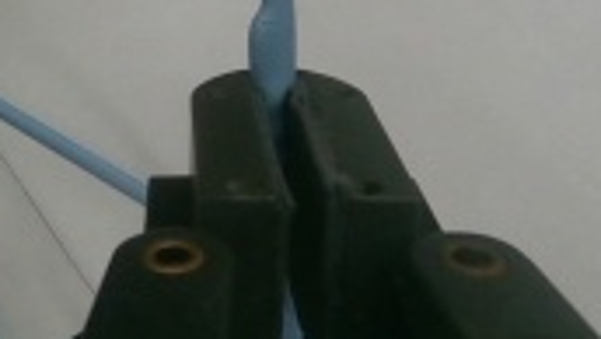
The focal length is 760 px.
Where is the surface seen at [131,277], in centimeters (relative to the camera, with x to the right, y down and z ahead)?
(-1.5, 1.0, 6.7)

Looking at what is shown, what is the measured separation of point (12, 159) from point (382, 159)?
0.514ft

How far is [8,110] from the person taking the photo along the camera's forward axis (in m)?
0.22

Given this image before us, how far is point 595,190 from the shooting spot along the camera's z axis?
0.23 metres

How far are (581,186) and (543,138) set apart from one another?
1.7cm

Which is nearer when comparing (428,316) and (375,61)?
(428,316)

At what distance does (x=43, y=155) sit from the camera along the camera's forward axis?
0.21 m

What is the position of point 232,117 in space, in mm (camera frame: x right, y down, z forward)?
(-9, -7, 94)

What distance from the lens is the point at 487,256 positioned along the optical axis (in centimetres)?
7.7

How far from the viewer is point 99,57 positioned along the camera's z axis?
0.23 metres

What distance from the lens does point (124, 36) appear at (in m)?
0.23

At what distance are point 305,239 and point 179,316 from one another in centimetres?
2.6

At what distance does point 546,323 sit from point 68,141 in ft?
0.57

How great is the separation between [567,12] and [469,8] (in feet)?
0.10

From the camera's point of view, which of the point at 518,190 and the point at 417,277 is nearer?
the point at 417,277

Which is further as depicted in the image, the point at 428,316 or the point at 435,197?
the point at 435,197

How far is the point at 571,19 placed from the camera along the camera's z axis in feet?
0.84

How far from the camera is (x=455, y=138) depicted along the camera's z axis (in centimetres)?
23.2

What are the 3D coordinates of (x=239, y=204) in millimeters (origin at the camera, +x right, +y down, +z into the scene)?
(-6, 3, 78)

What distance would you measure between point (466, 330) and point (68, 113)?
0.18 m

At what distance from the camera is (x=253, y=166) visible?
0.08 meters
